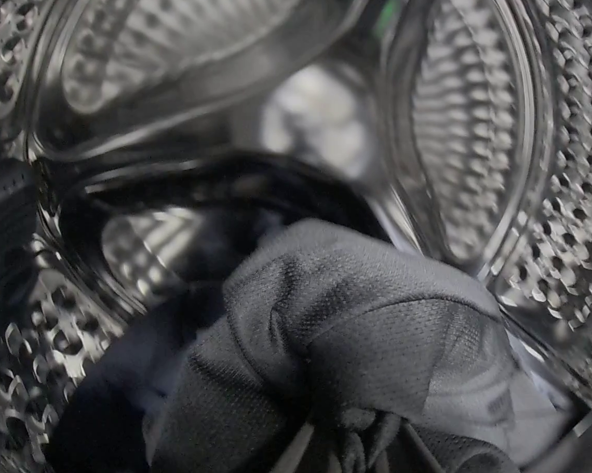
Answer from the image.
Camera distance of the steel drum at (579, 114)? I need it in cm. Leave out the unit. 15.5
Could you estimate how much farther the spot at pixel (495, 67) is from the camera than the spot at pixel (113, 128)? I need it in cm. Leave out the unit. 4.3
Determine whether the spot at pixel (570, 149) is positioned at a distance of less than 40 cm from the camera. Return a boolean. true
